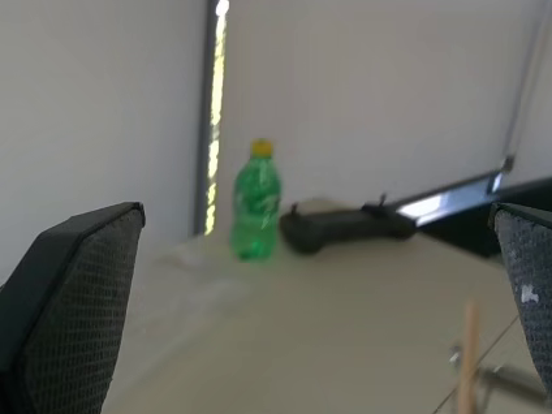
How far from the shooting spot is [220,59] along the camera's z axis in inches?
32.96

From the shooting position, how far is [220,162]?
36.26 inches

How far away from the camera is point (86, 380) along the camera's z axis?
3.02 inches

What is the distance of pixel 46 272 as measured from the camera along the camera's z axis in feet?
0.229

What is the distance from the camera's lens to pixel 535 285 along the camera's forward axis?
91mm

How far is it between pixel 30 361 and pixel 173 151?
0.784 m

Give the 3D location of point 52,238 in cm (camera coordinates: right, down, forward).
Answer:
(-3.4, 0.5, 7.7)

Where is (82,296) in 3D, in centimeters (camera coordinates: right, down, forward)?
(-2.8, 1.3, 7.5)

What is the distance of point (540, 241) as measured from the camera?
8.8 centimetres

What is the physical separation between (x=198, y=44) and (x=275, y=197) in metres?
0.276

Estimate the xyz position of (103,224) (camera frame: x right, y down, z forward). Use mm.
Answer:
(-29, 3, 86)

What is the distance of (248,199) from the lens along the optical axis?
2.293ft

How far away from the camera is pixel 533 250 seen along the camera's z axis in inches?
3.58

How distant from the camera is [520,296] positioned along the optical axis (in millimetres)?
97
